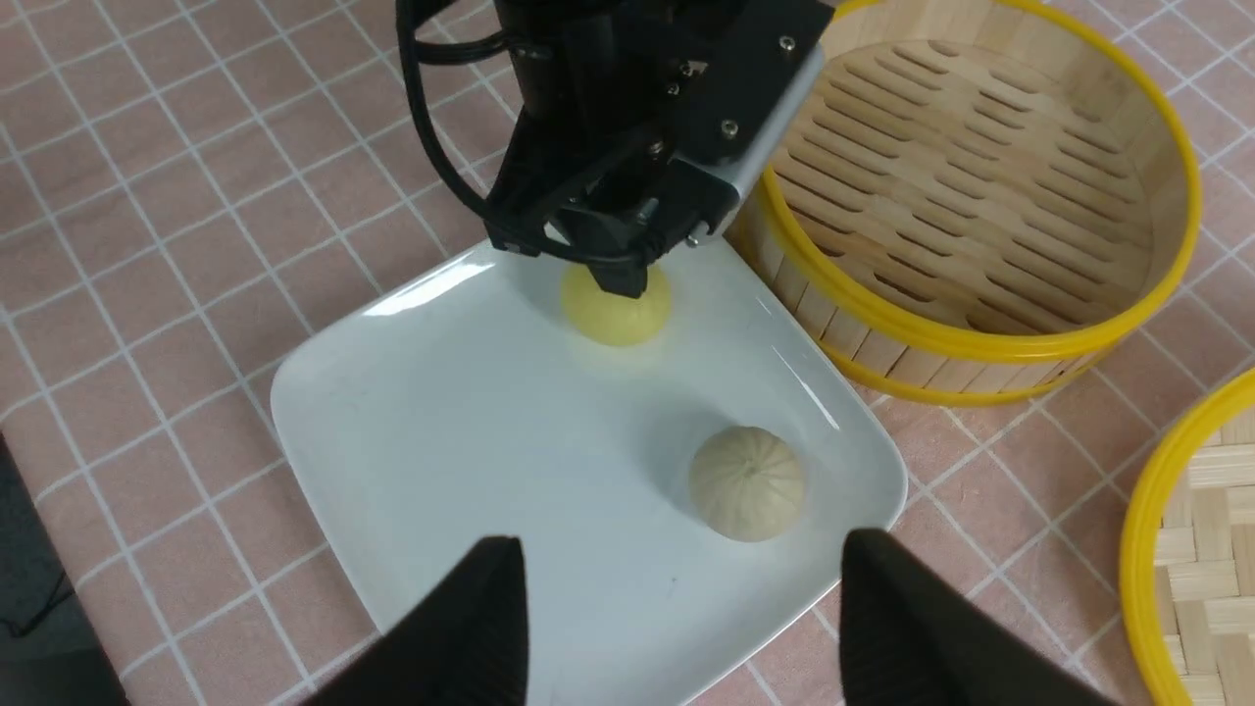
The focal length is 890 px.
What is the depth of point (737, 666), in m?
0.38
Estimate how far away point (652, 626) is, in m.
0.40
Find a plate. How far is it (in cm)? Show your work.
Position in the image: (473, 425)
Edge pixels: (366, 608), (794, 323)
Size in the image = sqrt((794 - 366)^2 + (608 - 323)^2) = 514 px
Physical size ≈ 24.6 cm
Depth = focal length * physical size / size in the image = 890 * 24.6 / 514 = 42.6 cm
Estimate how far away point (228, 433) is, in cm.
43.9
